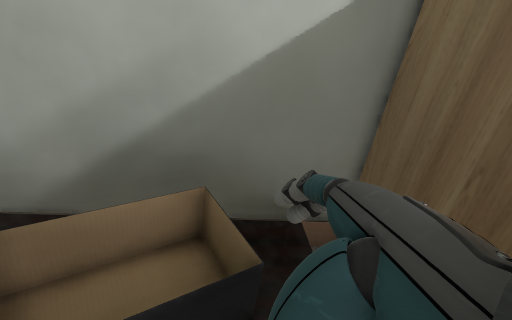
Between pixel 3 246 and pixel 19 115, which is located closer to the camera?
pixel 3 246

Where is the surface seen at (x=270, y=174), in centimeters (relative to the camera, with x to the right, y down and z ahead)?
(4.0, 4.0, 80.4)

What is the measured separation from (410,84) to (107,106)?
675mm

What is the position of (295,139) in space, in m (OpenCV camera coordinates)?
(0.102, -0.053, 0.761)

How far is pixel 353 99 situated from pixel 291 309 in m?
0.715

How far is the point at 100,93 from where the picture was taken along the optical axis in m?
0.646

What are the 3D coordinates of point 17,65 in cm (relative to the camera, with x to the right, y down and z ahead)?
(-48.6, -19.2, 59.9)

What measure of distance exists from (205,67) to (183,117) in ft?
0.423

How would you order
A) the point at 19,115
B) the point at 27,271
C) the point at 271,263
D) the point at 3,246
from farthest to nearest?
the point at 19,115, the point at 271,263, the point at 27,271, the point at 3,246

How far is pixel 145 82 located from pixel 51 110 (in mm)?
218

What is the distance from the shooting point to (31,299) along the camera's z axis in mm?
414

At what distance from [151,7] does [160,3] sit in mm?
20

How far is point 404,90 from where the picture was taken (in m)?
0.665

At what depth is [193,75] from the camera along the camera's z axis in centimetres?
65.1

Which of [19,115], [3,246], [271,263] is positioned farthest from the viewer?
[19,115]

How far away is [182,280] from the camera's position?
47.5 cm

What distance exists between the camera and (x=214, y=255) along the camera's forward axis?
0.527 m

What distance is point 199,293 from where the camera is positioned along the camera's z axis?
0.341 meters

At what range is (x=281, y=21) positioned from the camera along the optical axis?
0.619 m

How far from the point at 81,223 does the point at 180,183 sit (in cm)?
36.3

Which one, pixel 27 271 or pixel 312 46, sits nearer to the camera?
pixel 27 271

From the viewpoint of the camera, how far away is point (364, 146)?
0.797 metres

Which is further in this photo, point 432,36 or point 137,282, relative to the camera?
point 432,36
